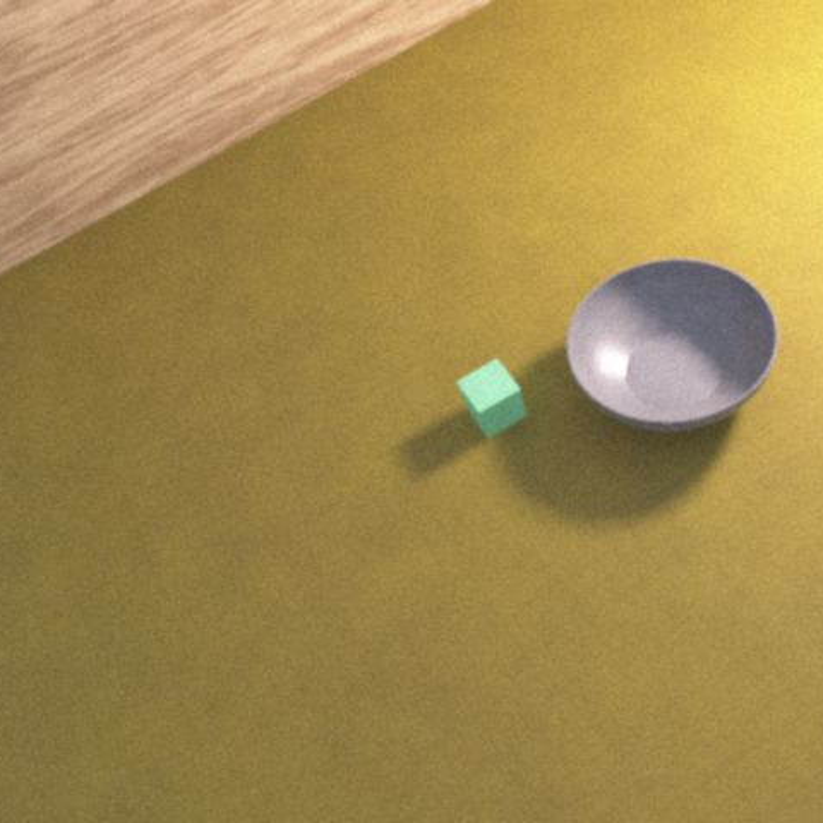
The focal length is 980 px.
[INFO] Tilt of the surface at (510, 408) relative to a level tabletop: 90 deg
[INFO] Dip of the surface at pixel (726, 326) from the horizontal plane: 33 deg
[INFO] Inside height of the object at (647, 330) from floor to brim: 5 centimeters
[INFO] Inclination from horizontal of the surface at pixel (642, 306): 39 deg
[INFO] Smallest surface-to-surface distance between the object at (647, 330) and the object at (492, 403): 5 centimeters
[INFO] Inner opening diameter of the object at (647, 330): 17 centimeters
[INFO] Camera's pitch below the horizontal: 52 deg
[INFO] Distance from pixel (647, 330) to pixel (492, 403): 16 centimeters
